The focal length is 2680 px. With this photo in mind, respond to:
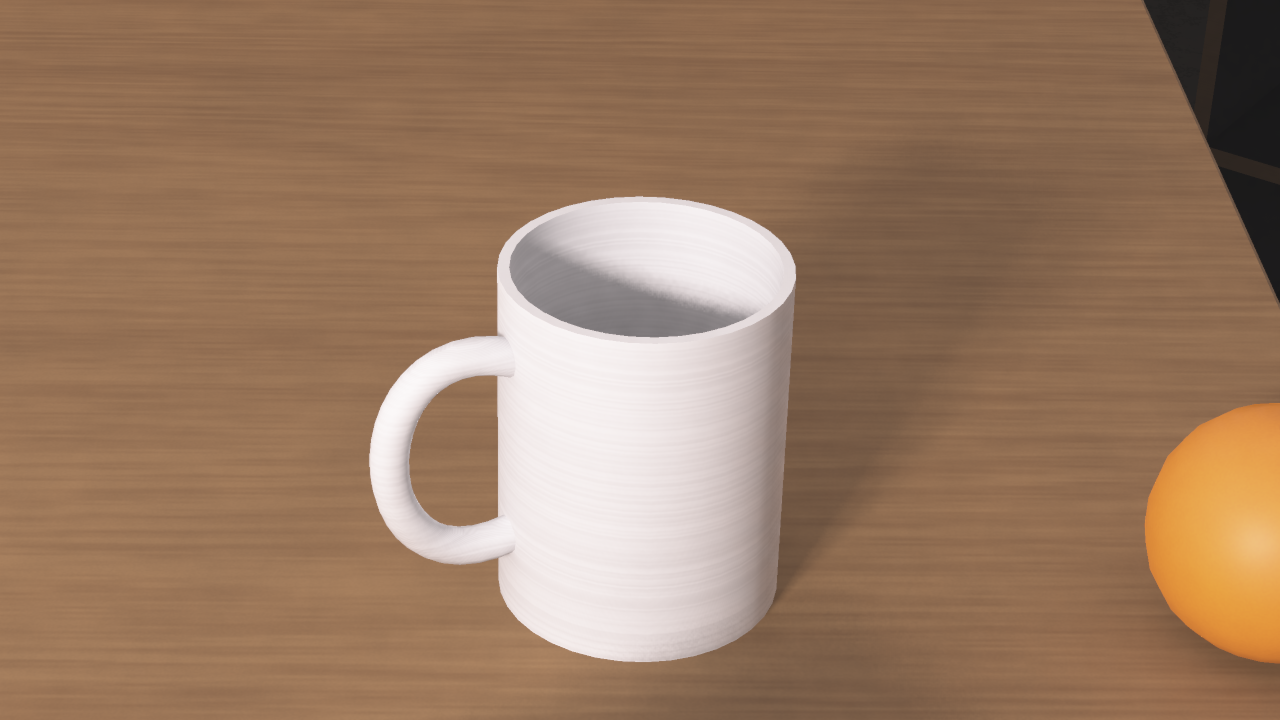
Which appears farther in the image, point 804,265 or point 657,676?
point 804,265

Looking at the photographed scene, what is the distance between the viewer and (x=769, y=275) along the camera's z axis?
69.5 cm

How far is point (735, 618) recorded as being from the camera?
2.302ft

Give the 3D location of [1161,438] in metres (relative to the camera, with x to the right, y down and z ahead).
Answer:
(0.154, 0.023, 0.794)

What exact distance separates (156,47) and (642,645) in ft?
1.35

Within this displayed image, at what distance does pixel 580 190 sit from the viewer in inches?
36.20

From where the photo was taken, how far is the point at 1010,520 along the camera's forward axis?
29.76 inches

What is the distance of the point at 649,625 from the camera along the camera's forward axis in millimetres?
691

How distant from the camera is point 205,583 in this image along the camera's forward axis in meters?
0.72

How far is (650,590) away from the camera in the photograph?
685 mm

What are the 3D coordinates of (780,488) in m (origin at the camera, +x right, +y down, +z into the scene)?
(0.037, 0.034, 0.703)

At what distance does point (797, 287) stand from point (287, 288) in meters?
0.16

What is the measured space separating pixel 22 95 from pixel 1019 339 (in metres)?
0.38

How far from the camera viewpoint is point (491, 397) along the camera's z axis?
805 millimetres

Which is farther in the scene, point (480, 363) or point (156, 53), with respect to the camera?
point (156, 53)

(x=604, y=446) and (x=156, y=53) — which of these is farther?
(x=156, y=53)

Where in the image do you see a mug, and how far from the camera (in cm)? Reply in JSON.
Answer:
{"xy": [621, 428], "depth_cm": 66.0}

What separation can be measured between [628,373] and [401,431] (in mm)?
61
